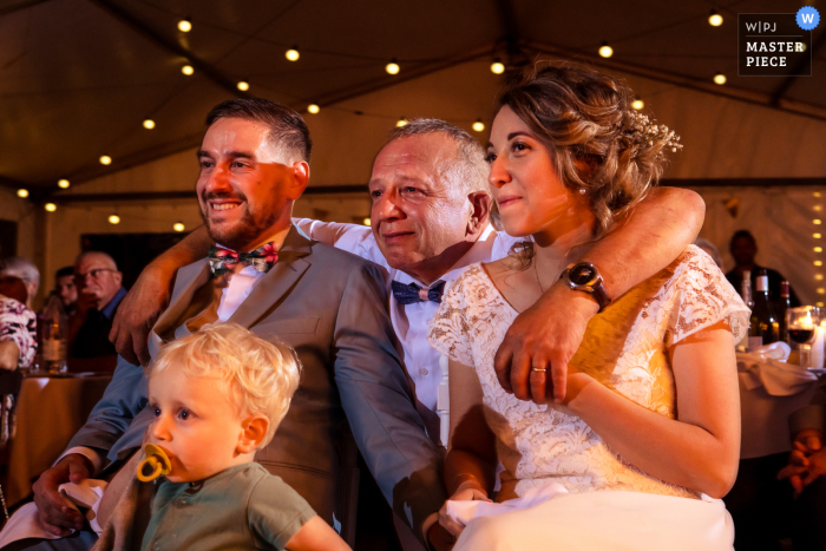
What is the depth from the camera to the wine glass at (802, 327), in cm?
326.0
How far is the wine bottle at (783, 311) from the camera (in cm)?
421.5
